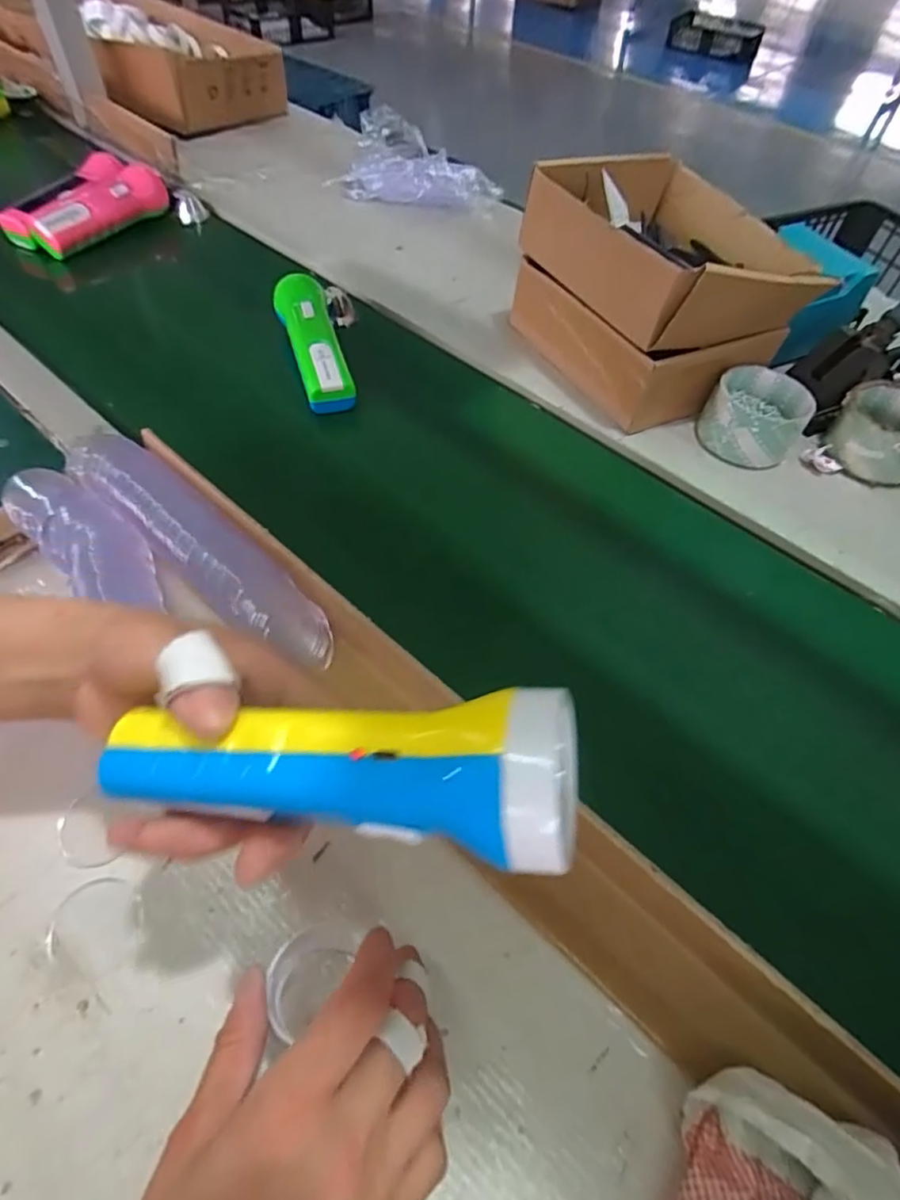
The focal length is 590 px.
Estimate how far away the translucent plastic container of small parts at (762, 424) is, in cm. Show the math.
Edges: (779, 371), (729, 464)
Actual size ≈ 9.7 cm
Size in the image = √((779 - 729)² + (464 - 371)²) = 106 px
Distance from the camera = focal length × actual size / size in the image = 590 × 9.7 / 106 = 54.0 cm
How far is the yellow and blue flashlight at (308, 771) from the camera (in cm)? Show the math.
Edges: (98, 780), (578, 780)
Actual size ≈ 15.6 cm
Size in the image = 578 - 98 = 480 px
Distance from the camera = focal length × actual size / size in the image = 590 × 15.6 / 480 = 19.2 cm
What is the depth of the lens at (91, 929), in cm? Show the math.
Edges: (94, 879), (94, 982)
Actual size ≈ 5.2 cm
Size in the image = 982 - 879 = 103 px
Distance from the camera = focal length × actual size / size in the image = 590 × 5.2 / 103 = 29.8 cm
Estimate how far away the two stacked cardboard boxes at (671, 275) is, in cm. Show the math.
Edges: (534, 165), (771, 363)
Actual size ≈ 29.8 cm
Size in the image = √((771 - 534)² + (363 - 165)²) = 309 px
Distance from the camera = focal length × actual size / size in the image = 590 × 29.8 / 309 = 56.9 cm
